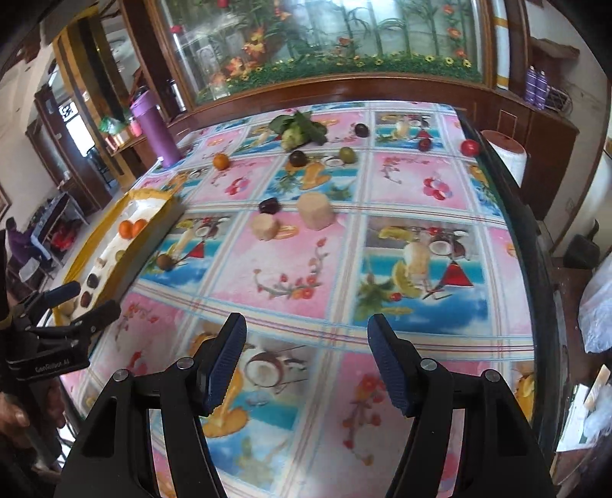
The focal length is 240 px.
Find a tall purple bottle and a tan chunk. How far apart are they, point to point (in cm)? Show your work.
Tall purple bottle: pixel (145, 111), depth ≈ 39.6 cm
Tan chunk: pixel (317, 215), depth ≈ 23.6 cm
Gap in the image plane ≈ 50.8 cm
Depth gap = 39.6 - 23.6 = 16.0 cm
Straight-line distance = √(gap in the image plane² + depth gap²) = √(50.8² + 16.0²) = 53.3 cm
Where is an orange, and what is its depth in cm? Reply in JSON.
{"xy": [222, 161], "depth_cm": 39.2}
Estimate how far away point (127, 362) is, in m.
0.19
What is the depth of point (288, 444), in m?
0.13
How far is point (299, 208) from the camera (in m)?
0.24
